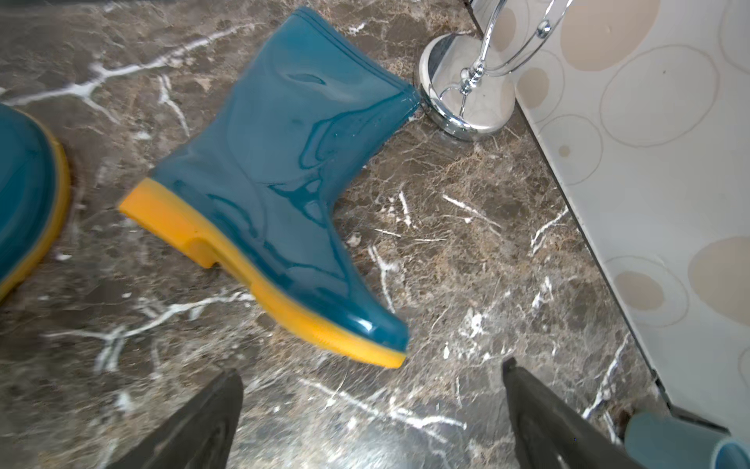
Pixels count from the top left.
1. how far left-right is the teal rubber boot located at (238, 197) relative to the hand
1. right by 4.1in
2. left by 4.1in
2
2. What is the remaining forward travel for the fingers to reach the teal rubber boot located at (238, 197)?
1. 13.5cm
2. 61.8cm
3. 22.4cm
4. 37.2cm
1
